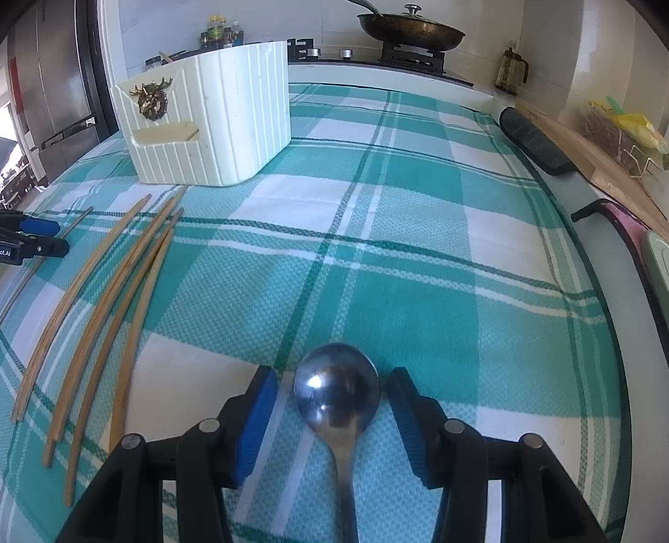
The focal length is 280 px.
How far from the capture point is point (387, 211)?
0.202 metres

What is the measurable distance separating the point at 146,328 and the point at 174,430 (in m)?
0.063

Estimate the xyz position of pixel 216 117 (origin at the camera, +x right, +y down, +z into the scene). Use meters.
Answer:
(-0.088, -0.120, 0.175)

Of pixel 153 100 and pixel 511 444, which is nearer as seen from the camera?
pixel 511 444

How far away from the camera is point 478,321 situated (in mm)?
138

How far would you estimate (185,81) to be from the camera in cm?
15.0

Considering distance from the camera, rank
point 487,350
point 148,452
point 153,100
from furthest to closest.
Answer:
point 153,100
point 487,350
point 148,452

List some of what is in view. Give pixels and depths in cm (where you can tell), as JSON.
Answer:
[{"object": "lidded pan", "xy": [410, 30]}, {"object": "metal spoon", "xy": [337, 388], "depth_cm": 10.0}]

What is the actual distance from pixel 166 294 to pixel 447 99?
2.017 feet

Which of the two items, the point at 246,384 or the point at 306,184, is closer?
the point at 246,384

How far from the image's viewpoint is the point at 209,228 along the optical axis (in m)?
0.186

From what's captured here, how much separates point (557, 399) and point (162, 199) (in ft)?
1.086

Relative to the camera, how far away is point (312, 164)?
0.251 meters

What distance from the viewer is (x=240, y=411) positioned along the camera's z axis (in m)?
0.080

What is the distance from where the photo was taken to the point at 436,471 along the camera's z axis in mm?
58

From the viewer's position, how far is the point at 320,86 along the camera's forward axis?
0.505m

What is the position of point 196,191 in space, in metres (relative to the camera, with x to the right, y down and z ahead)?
(-0.123, -0.075, 0.223)

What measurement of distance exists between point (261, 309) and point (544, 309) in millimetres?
176
